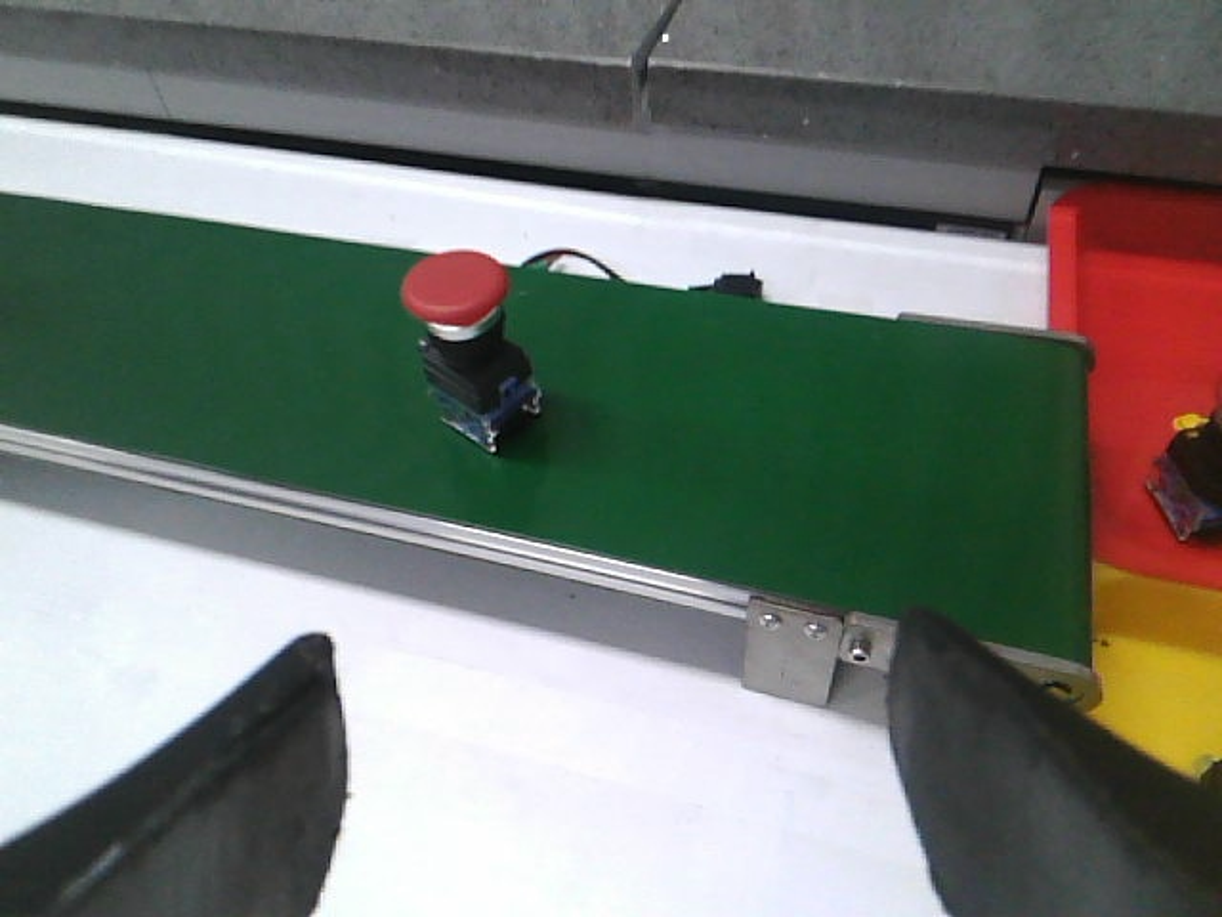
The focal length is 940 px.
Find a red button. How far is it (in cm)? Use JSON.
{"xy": [451, 287], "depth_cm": 31.9}
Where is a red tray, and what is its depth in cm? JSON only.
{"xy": [1135, 249], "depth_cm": 51.6}
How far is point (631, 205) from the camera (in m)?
0.589
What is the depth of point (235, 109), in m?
0.657
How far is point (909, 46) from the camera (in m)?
0.511
